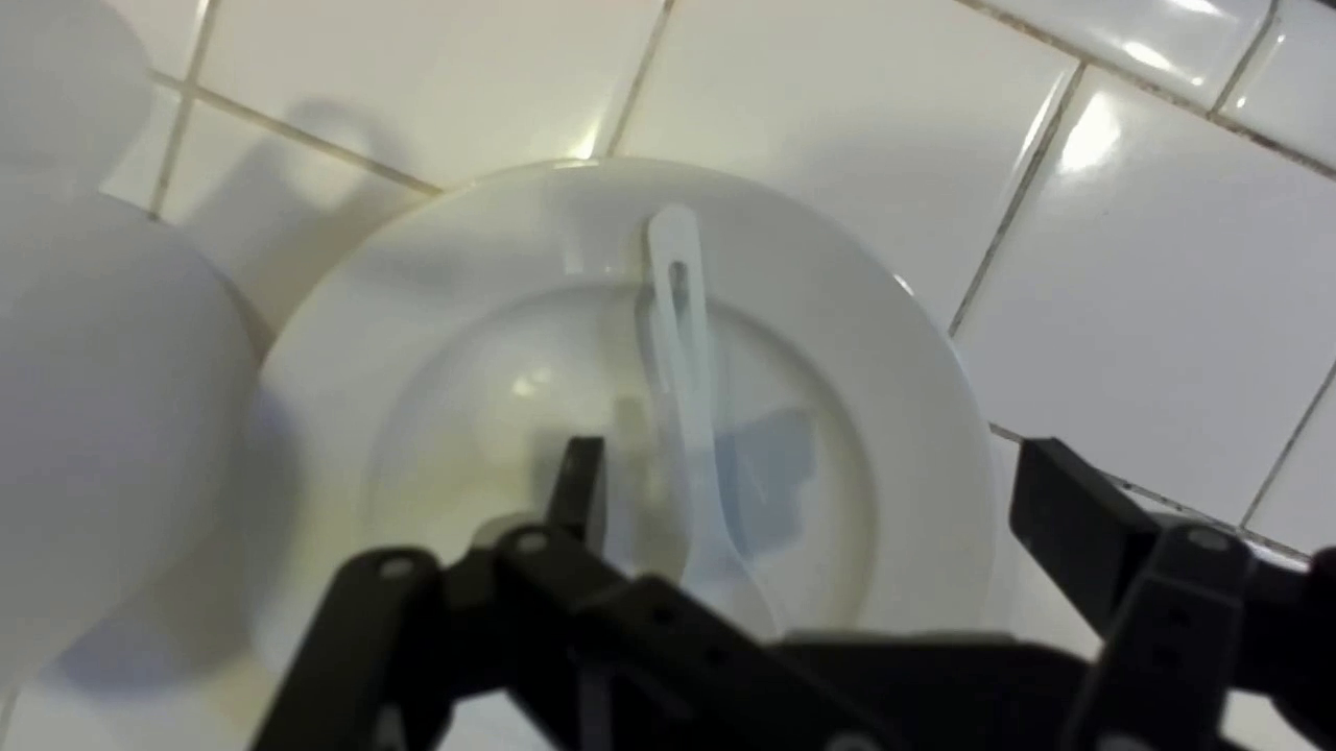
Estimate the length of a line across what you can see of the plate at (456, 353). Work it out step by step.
True size ≈ 19.6 cm
Opposite edges: (249, 426), (966, 383)
Size in the image = √((966 - 249)² + (426 - 383)²) = 718 px
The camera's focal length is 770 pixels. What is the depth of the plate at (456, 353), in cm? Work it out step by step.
Distance = focal length × true size / size in the image = 770 × 19.6 / 718 = 21.0 cm
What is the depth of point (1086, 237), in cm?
21.8
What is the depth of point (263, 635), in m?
0.22
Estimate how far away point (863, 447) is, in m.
0.21
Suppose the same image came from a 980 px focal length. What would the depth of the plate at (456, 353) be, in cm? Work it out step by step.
Distance = focal length × true size / size in the image = 980 × 19.6 / 718 = 26.8 cm
